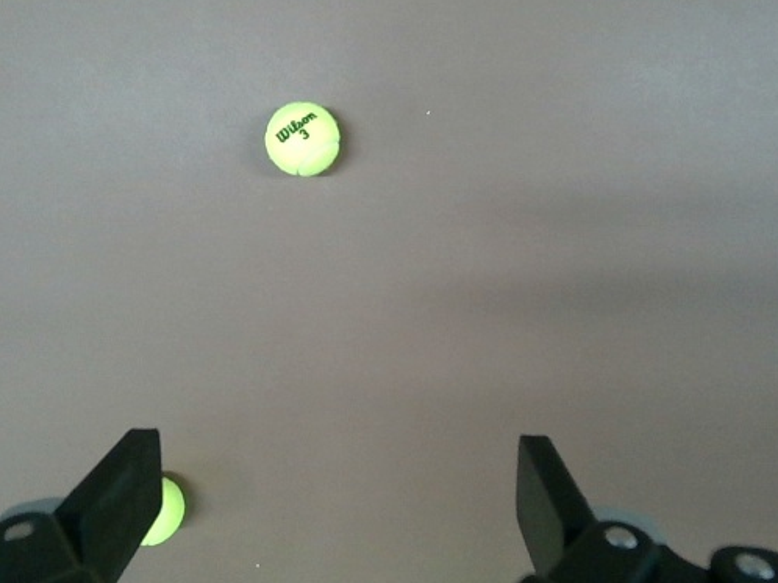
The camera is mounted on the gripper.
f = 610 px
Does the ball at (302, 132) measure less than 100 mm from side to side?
yes
